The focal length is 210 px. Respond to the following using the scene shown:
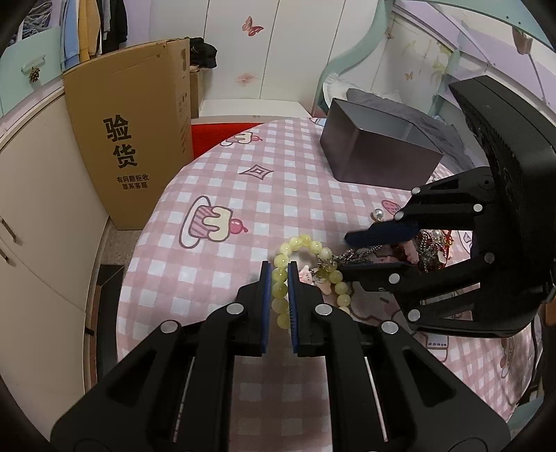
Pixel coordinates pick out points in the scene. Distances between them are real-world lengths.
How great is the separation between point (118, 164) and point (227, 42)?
2.991ft

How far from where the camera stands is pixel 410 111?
1112mm

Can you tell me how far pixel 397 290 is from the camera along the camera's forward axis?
0.10 meters

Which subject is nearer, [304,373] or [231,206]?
[304,373]

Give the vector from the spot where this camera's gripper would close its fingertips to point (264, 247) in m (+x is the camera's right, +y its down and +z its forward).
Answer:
(-0.011, -0.010, 0.029)

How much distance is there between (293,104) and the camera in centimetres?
127.2

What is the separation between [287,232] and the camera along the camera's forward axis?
173 millimetres

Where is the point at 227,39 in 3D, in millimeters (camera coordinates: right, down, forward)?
(-300, -1014, 911)

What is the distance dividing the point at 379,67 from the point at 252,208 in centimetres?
161.2

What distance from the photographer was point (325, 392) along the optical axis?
0.09 m

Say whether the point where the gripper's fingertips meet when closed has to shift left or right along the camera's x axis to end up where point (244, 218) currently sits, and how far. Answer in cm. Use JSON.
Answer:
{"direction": "left", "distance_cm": 2.9}

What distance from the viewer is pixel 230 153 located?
0.23 metres

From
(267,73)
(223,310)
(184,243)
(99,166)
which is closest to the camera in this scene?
(223,310)

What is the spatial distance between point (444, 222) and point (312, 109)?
1.48 meters

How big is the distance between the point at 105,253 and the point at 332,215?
108.7 cm

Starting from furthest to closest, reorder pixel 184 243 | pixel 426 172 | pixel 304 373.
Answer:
pixel 426 172 > pixel 184 243 > pixel 304 373

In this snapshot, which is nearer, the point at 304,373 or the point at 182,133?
the point at 304,373

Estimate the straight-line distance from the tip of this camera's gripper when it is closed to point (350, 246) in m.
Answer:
0.07

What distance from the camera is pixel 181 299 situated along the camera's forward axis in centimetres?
12.1

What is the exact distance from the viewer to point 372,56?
1087 mm

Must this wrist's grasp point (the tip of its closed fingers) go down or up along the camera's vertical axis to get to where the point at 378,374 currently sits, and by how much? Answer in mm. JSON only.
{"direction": "down", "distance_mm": 19}

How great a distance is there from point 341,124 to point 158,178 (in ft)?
2.49

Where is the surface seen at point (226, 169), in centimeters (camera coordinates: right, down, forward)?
(-5.4, -4.7, 21.4)

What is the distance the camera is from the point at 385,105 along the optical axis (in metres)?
1.08

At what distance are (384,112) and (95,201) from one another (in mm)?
1097

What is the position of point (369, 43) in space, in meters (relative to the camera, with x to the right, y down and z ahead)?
(0.597, -1.132, 0.994)

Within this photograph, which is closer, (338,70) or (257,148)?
(257,148)
